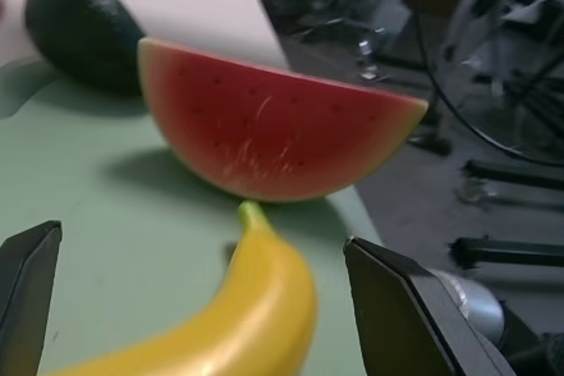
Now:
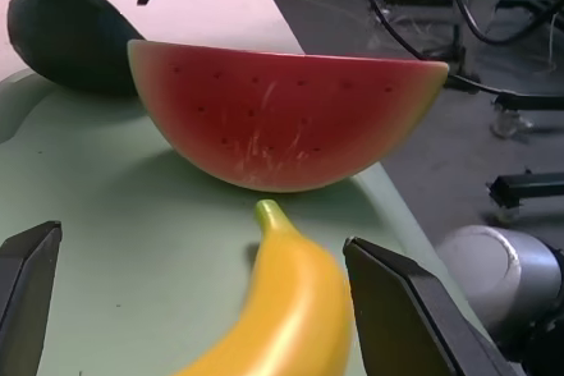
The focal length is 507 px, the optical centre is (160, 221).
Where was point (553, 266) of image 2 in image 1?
[497, 316]
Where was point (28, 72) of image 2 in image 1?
[36, 58]
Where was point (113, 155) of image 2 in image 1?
[108, 146]
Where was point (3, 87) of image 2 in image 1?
[10, 68]
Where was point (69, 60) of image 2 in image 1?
[78, 52]
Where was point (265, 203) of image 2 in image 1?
[248, 205]
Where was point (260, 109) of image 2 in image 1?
[254, 119]
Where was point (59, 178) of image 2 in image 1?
[54, 159]
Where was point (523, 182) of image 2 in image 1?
[481, 246]
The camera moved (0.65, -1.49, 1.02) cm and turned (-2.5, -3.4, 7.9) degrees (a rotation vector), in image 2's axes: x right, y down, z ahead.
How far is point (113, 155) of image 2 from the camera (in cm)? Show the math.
Match in image 1: (108, 146)
Lens distortion: small
With the camera's turn undone = (108, 146) rotated by (2.5, 3.4, -7.9) degrees = (127, 130)
Shift in y = 130 − 155 = -25 px
Pixels from centre = 130 − 221 = -91 px
Depth = (focal length × move down − pixels from centre × move ahead) ÷ shift = (507 × (-1.49) − (-91) × 1.02) ÷ (-25) = (-755.43 − (-92.82)) ÷ (-25) = -662.61 ÷ (-25) = 26.5 cm
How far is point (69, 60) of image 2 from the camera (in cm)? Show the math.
Match in image 1: (78, 52)
Lens distortion: small
With the camera's turn undone = (78, 52) rotated by (2.5, 3.4, -7.9) degrees = (83, 40)
Shift in y = 40 − 60 = -20 px
Pixels from centre = 40 − 221 = -181 px
Depth = (focal length × move down − pixels from centre × move ahead) ÷ shift = (507 × (-1.49) − (-181) × 1.02) ÷ (-20) = (-755.43 − (-184.62)) ÷ (-20) = -570.81 ÷ (-20) = 28.5 cm
